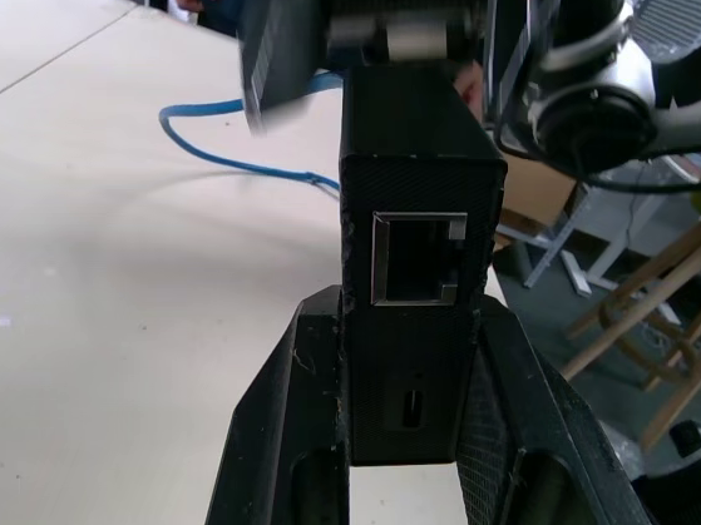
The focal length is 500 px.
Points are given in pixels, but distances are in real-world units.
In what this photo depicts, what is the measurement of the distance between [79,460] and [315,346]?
0.497 feet

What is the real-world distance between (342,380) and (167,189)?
0.891 feet

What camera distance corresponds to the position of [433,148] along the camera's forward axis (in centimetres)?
7.0

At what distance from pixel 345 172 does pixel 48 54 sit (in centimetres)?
42.7

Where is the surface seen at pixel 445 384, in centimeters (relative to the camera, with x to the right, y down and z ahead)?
(1.5, 2.0, 8.0)

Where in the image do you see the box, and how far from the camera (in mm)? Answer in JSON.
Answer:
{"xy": [415, 209], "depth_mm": 70}

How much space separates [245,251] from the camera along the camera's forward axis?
0.30 m

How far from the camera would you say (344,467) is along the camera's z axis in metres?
0.06

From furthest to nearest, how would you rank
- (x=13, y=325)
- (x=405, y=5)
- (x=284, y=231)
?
(x=284, y=231)
(x=13, y=325)
(x=405, y=5)

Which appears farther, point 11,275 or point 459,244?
point 11,275

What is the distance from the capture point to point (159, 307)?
9.58 inches

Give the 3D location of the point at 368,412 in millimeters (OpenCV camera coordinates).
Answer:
(3, 25, 82)

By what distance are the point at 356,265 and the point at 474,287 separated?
0.059ft

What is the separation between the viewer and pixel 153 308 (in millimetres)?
241

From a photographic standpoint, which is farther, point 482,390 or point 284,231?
point 284,231

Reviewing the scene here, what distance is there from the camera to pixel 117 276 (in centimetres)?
24.8

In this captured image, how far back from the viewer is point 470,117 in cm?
8.2

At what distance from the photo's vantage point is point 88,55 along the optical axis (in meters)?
0.41
